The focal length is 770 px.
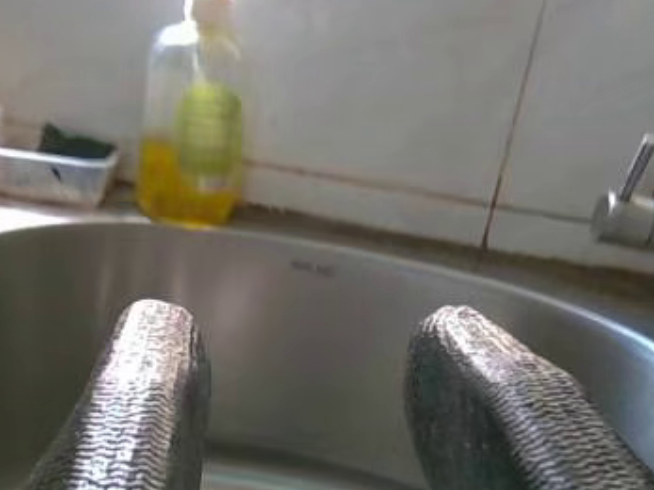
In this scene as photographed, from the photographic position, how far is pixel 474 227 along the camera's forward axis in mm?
575

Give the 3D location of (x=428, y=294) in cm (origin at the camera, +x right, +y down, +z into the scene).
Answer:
(6.7, 3.4, 52.0)

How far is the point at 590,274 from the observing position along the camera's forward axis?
0.560 m

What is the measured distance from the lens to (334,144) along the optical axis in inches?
22.23

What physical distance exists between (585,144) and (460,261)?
0.390 ft

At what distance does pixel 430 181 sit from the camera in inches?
22.36

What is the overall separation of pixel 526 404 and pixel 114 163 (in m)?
0.476

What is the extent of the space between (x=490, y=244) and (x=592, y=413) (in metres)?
0.513

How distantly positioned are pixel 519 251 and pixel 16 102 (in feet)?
1.296

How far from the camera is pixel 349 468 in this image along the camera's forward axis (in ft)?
1.768

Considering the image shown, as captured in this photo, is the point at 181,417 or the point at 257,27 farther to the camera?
the point at 257,27

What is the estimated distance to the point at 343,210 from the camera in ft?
1.890

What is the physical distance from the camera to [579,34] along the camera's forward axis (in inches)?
21.12

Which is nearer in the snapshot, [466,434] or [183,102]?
[466,434]

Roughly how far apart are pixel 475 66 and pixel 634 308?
7.54 inches

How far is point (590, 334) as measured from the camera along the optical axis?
0.478 meters

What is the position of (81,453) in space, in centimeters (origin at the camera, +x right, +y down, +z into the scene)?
(-2.1, 1.8, 6.3)

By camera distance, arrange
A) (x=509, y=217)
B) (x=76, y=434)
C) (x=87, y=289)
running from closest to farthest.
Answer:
(x=76, y=434) → (x=87, y=289) → (x=509, y=217)

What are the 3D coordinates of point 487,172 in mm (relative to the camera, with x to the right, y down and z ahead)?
(114, -52, 564)

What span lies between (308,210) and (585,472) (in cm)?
51.5

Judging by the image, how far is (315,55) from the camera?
1.801ft

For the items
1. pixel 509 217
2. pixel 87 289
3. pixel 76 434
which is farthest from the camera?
pixel 509 217
